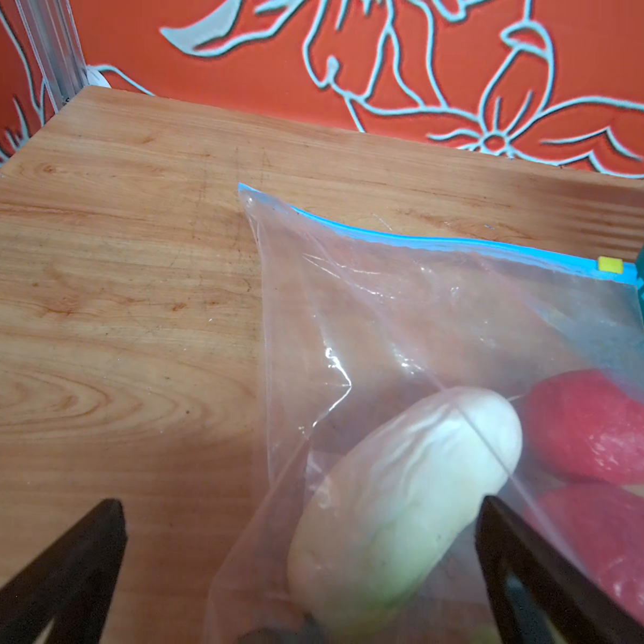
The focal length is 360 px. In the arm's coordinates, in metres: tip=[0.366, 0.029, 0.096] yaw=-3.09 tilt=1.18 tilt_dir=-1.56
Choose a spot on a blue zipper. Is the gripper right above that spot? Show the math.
Blue zipper: at (416, 242)
Where the gripper would land: (273, 570)
Gap right in the picture ≈ 0.112 m
Gap up in the picture ≈ 0.216 m
Picture right, in the arm's axes = (cos(yaw), sin(yaw)) = (cos(-3.09), sin(-3.09)) = (-0.999, -0.052)
Picture up, in the arm's axes = (-sin(yaw), cos(yaw)) = (0.052, -0.999)
Move = gap right × picture right + gap up × picture up = 0.112 × (-0.999, -0.052) + 0.216 × (0.052, -0.999) = (-0.101, -0.222) m
Target = tip + move = (0.366, 0.029) + (-0.101, -0.222) = (0.265, -0.193) m
Distance to move = √((-0.101)² + (-0.222)²) = 0.244 m
Lined up (within 0.02 m)? 0.244 ≥ 0.02, so no
